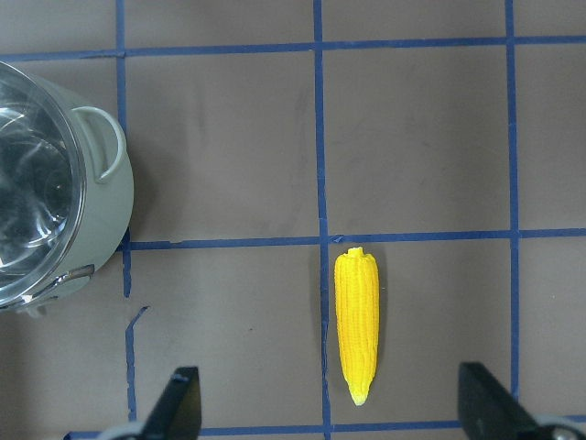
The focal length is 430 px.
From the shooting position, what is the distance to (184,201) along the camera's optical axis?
0.526 m

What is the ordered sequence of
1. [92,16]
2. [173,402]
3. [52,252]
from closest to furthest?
[173,402] < [52,252] < [92,16]

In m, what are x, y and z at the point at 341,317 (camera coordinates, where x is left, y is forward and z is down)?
(-0.054, 0.497, 0.112)

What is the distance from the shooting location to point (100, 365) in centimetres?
53.2

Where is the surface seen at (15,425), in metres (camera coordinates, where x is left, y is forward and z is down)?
(0.353, 0.533, 0.258)

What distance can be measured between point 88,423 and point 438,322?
0.458 metres

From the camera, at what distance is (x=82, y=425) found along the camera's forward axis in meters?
0.534

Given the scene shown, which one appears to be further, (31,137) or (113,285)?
(113,285)

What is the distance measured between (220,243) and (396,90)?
0.288 metres

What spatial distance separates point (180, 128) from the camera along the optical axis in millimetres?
524

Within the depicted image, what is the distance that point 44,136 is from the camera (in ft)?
1.556

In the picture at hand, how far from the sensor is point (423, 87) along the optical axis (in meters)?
0.523

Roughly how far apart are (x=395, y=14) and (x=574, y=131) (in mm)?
266

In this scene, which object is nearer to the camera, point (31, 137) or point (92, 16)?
point (31, 137)

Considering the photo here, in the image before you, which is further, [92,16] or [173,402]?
[92,16]

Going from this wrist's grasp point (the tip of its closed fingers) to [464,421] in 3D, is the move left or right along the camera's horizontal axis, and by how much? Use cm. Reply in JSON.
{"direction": "right", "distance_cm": 4.4}

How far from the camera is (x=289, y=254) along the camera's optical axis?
52.9cm

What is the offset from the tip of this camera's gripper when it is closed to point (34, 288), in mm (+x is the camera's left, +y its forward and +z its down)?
(254, 234, 4)

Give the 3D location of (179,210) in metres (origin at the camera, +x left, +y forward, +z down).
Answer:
(0.142, 0.527, -0.014)

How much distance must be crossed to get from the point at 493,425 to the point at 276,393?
451 mm

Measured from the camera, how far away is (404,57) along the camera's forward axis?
522mm

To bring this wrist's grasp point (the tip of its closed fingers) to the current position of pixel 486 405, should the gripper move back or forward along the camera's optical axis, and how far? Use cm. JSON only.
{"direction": "back", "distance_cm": 3.7}

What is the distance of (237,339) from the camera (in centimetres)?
53.2

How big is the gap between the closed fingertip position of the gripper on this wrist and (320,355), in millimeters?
389

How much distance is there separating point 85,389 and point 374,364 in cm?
36.1

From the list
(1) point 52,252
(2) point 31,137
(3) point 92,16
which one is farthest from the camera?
(3) point 92,16

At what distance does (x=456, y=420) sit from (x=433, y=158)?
33.1cm
